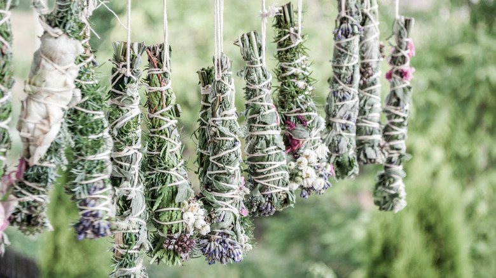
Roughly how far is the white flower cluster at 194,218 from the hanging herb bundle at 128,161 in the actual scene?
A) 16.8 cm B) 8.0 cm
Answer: B)
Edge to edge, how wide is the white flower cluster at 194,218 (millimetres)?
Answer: 21 mm
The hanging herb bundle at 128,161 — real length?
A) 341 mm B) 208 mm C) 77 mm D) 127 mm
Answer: B)
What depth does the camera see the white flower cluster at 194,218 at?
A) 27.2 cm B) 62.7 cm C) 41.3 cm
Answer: B)
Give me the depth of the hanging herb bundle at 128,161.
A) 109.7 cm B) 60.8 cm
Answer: B)
